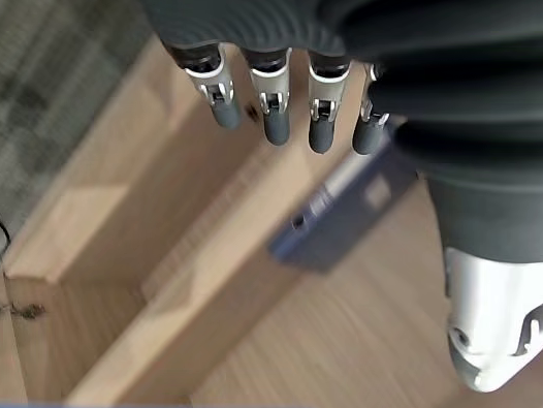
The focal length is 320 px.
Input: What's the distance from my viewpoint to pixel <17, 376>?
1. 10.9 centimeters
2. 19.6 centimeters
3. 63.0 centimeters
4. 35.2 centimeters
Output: 3
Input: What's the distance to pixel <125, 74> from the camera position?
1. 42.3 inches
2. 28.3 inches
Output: 2
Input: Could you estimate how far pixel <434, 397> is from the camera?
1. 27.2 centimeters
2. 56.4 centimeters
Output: 2
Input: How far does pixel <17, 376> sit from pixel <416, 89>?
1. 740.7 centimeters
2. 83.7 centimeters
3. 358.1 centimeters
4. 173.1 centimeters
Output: 2
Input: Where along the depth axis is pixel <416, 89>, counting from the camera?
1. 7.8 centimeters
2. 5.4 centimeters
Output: 2
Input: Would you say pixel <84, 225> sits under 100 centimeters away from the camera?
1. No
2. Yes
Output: 2
